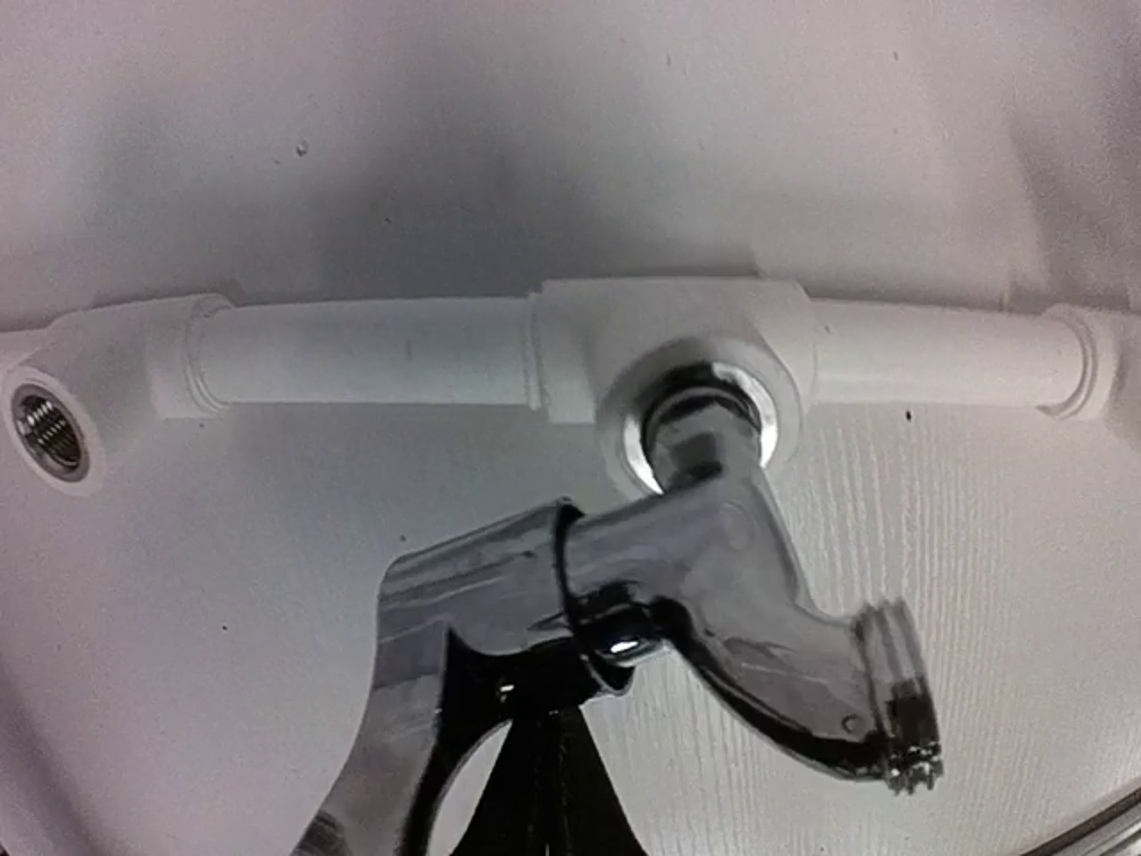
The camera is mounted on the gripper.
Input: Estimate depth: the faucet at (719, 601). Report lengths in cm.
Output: 7.3 cm
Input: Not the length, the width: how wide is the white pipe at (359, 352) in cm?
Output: 2.4 cm
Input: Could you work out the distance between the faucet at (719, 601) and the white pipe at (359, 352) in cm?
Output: 9.7 cm
